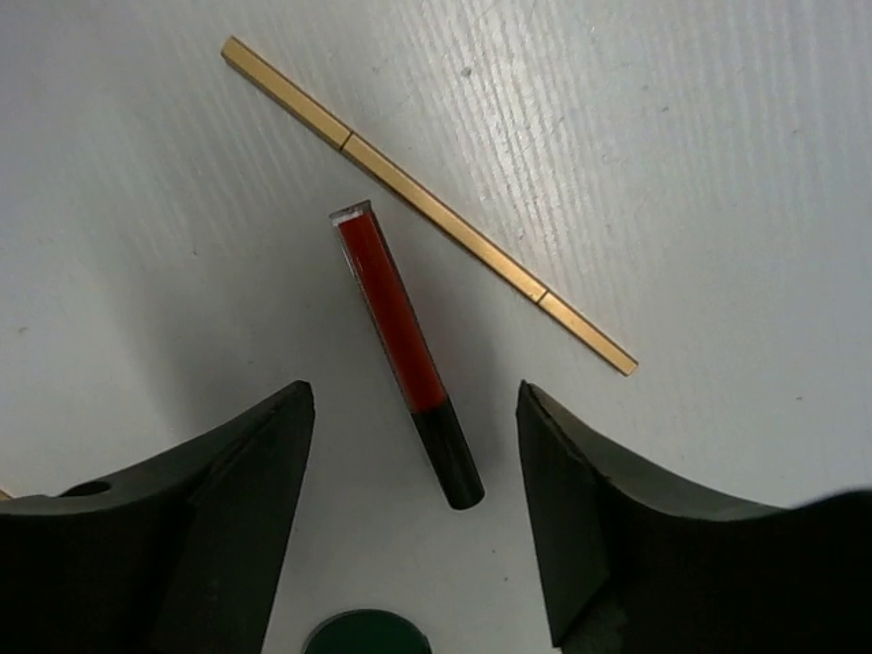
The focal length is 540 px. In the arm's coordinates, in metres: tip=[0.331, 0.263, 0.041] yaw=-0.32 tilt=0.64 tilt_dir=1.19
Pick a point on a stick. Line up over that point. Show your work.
Stick: at (428, 206)
Where the gripper would land: (413, 374)
Error right in the picture ≈ 0.004 m
Error up in the picture ≈ 0.051 m
Picture right, in the arm's axes = (cos(yaw), sin(yaw)) = (cos(-0.32), sin(-0.32)) = (0.949, -0.315)
Picture up, in the arm's axes = (-sin(yaw), cos(yaw)) = (0.315, 0.949)
Move = error right × picture right + error up × picture up = 0.004 × (0.949, -0.315) + 0.051 × (0.315, 0.949) = (0.020, 0.047) m
New position = tip + move = (0.331, 0.263) + (0.020, 0.047) = (0.351, 0.310) m
Length of the move = √(0.020² + 0.047²) = 0.051 m
Lined up before moving (within 0.02 m)? 0.051 ≥ 0.02, so no
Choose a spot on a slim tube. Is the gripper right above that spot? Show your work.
Slim tube: at (406, 348)
Where the gripper would land: (413, 374)
Error right in the picture ≈ -0.002 m
Error up in the picture ≈ 0.008 m
Picture right, in the arm's axes = (cos(yaw), sin(yaw)) = (cos(-0.32), sin(-0.32)) = (0.949, -0.315)
Picture up, in the arm's axes = (-sin(yaw), cos(yaw)) = (0.315, 0.949)
Move = error right × picture right + error up × picture up = -0.002 × (0.949, -0.315) + 0.008 × (0.315, 0.949) = (0.001, 0.008) m
New position = tip + move = (0.331, 0.263) + (0.001, 0.008) = (0.332, 0.271) m
Length of the move = √(0.001² + 0.008²) = 0.008 m
Lined up (within 0.02 m)? 0.008 < 0.02, so yes
